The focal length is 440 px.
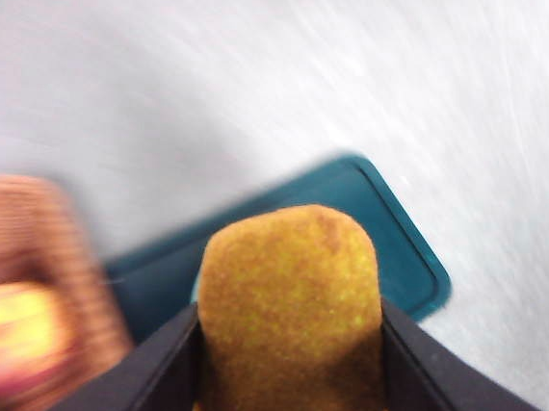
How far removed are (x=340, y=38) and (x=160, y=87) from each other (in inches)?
7.70

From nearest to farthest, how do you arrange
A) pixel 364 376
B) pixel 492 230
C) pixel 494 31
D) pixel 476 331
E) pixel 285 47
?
pixel 364 376, pixel 476 331, pixel 492 230, pixel 285 47, pixel 494 31

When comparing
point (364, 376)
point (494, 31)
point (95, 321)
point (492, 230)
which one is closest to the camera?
point (364, 376)

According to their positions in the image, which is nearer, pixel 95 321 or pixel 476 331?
pixel 95 321

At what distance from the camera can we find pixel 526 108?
462 mm

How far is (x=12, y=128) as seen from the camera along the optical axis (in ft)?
1.270

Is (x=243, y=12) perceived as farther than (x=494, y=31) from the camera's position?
No

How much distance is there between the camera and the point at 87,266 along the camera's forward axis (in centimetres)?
29.7

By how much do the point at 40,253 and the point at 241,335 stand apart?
263mm

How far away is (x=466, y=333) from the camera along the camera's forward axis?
36.7cm

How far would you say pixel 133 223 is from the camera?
0.369 metres

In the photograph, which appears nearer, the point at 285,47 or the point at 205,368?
the point at 205,368

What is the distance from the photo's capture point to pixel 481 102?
45.8 cm

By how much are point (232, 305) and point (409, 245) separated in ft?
1.049

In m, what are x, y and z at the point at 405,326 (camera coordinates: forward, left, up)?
(0.101, -0.031, -0.028)

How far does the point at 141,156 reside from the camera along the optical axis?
0.393 metres

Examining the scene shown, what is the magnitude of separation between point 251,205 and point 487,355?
237 mm

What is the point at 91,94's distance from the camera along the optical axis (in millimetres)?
408

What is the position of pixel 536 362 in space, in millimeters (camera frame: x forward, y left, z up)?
(365, -223, -133)

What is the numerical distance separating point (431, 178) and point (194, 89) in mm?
243

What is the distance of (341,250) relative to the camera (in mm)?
98

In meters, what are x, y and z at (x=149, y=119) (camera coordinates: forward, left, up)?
(0.406, 0.114, 0.079)
